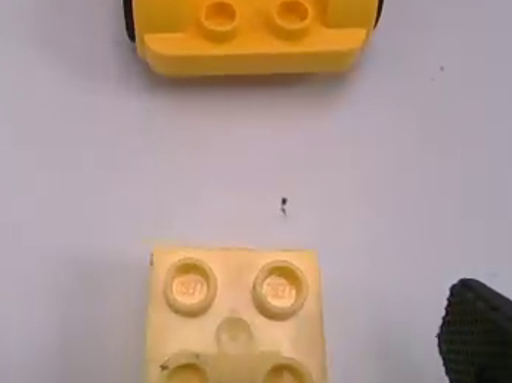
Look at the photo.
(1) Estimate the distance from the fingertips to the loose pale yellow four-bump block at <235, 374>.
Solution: 0.015 meters away.
